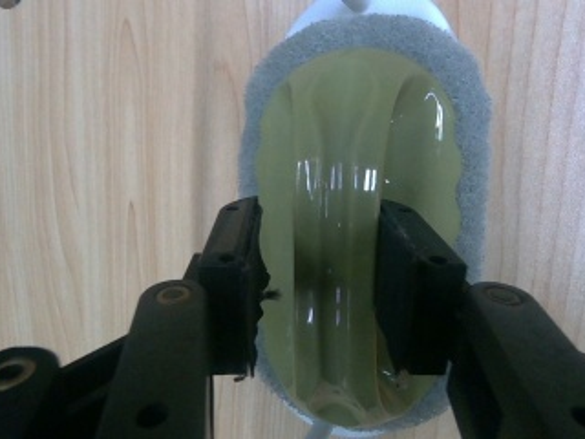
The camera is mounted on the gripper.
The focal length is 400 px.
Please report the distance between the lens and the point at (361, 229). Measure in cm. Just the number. 9.3
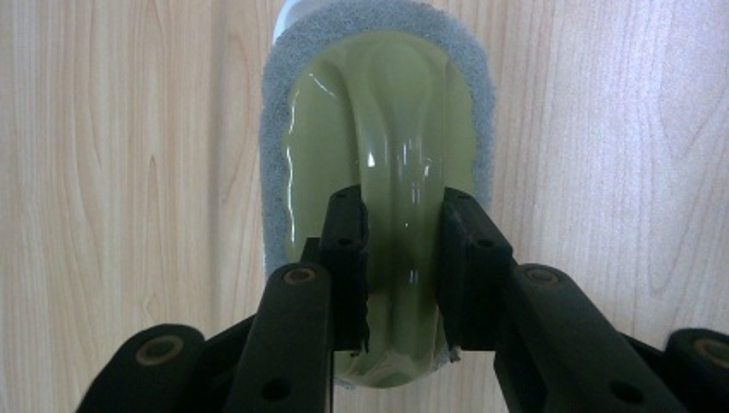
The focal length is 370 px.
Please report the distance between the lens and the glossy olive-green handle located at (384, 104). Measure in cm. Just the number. 9.6
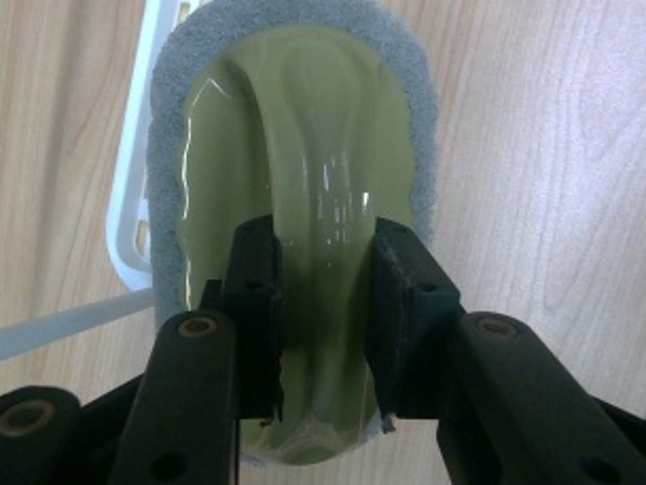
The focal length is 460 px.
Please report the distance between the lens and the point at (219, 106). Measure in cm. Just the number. 10.5
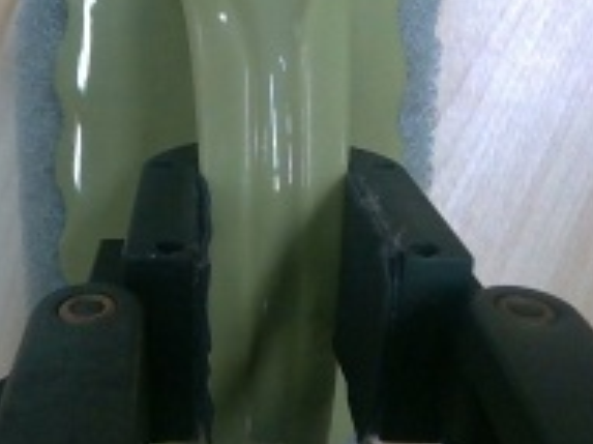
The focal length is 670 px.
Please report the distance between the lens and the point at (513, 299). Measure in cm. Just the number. 7.9
